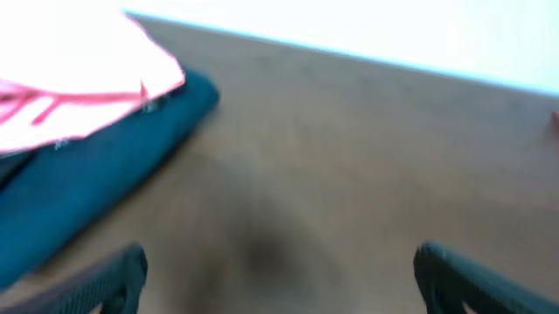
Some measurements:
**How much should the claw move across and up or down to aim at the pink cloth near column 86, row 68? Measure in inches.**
left: 6.3 inches, then up: 1.4 inches

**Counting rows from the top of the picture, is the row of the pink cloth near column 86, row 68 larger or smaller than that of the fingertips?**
smaller

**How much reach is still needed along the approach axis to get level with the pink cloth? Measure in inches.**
6.6 inches

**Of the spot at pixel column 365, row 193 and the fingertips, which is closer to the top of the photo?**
the spot at pixel column 365, row 193

